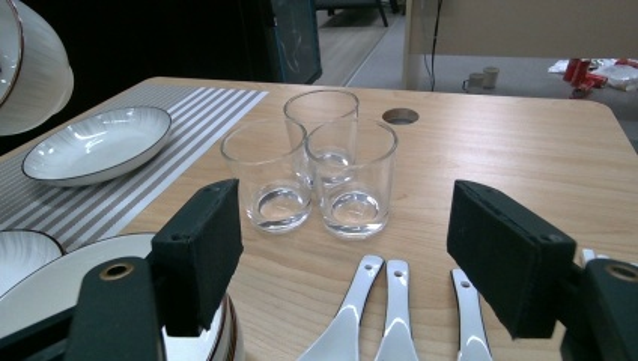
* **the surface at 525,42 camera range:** 135.3 cm
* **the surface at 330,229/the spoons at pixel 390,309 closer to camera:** the spoons at pixel 390,309
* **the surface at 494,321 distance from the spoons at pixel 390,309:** 7.1 cm
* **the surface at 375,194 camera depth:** 25.8 cm
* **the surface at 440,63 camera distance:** 229.6 cm
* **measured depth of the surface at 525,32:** 132.8 cm
